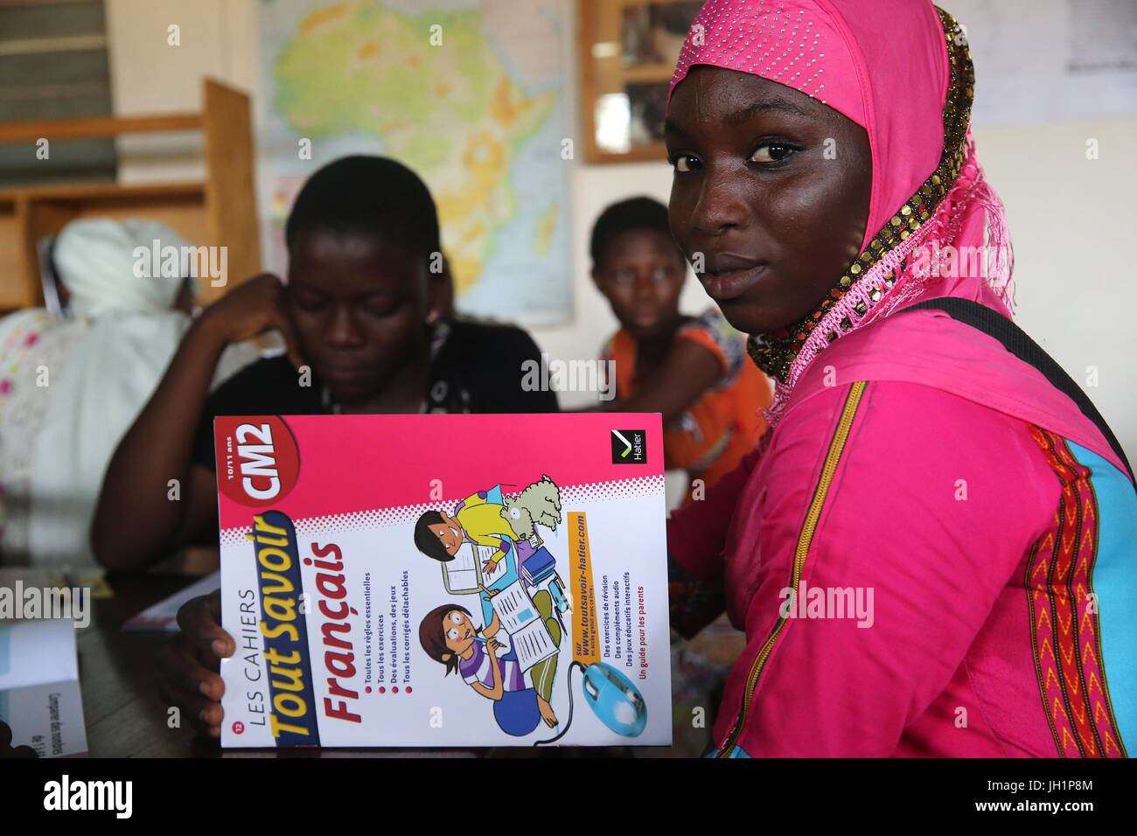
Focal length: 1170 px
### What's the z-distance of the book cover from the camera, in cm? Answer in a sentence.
The distance from the camera to the book cover is 66.4cm.

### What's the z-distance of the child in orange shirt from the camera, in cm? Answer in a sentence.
The distance from the camera to the child in orange shirt is 153.8cm.

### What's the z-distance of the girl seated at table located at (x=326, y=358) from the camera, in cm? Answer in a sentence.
The distance from the camera to the girl seated at table located at (x=326, y=358) is 112.3cm.

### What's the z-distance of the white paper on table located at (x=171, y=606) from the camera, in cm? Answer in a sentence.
The distance from the camera to the white paper on table located at (x=171, y=606) is 103.3cm.

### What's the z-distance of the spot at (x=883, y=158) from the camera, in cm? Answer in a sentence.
The distance from the camera to the spot at (x=883, y=158) is 67.4cm.

